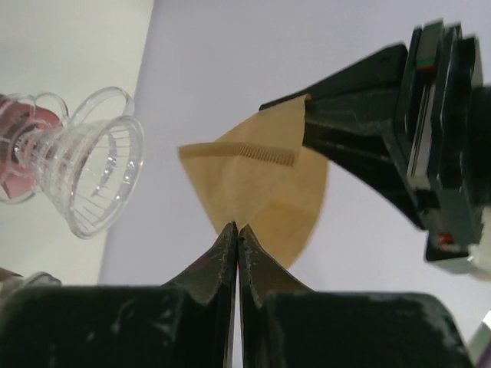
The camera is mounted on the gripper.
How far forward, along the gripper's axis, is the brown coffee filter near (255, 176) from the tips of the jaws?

about 0.9 in

